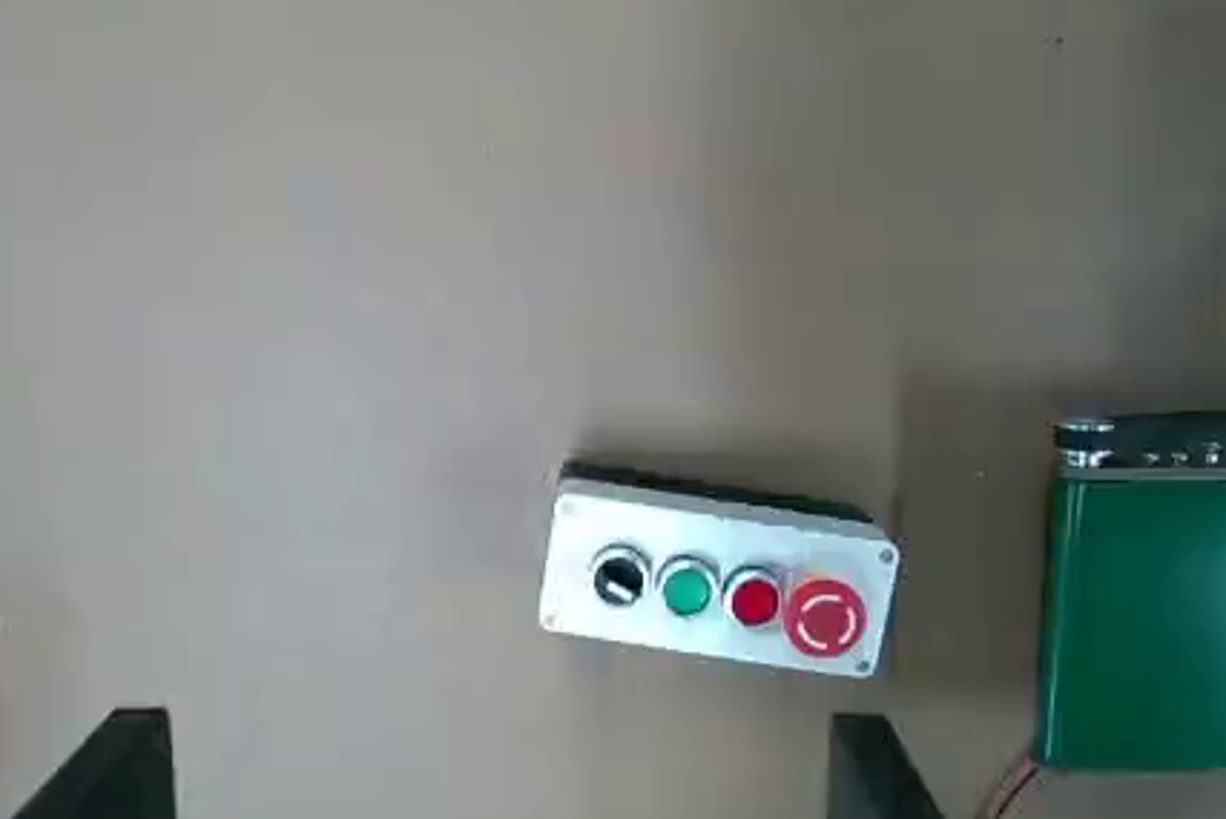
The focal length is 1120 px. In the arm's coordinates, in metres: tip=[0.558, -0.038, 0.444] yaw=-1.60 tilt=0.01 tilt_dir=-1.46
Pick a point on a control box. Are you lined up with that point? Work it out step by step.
Control box: at (667, 567)
Where the gripper would land: (558, 359)
Offset right in the picture ≈ 0.053 m
Offset up in the picture ≈ -0.093 m
Picture right, in the arm's axes = (cos(yaw), sin(yaw)) = (cos(-1.60), sin(-1.60)) = (-0.029, -1.000)
Picture up, in the arm's axes = (-sin(yaw), cos(yaw)) = (1.000, -0.029)
Move = offset right × picture right + offset up × picture up = 0.053 × (-0.029, -1.000) + (-0.093) × (1.000, -0.029) = (-0.095, -0.050) m
New position = tip + move = (0.558, -0.038) + (-0.095, -0.050) = (0.463, -0.088) m
Length of the move = √((-0.095)² + (-0.050)²) = 0.107 m
Lined up (within 0.02 m)? 0.107 ≥ 0.02, so no
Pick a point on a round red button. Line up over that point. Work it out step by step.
Round red button: at (828, 619)
Where the gripper would land: (558, 359)
Offset right in the picture ≈ 0.128 m
Offset up in the picture ≈ -0.115 m
Picture right, in the arm's axes = (cos(yaw), sin(yaw)) = (cos(-1.60), sin(-1.60)) = (-0.029, -1.000)
Picture up, in the arm's axes = (-sin(yaw), cos(yaw)) = (1.000, -0.029)
Move = offset right × picture right + offset up × picture up = 0.128 × (-0.029, -1.000) + (-0.115) × (1.000, -0.029) = (-0.119, -0.125) m
New position = tip + move = (0.558, -0.038) + (-0.119, -0.125) = (0.439, -0.163) m
Length of the move = √((-0.119)² + (-0.125)²) = 0.173 m
Already lined up (within 0.02 m)? 0.173 ≥ 0.02, so no
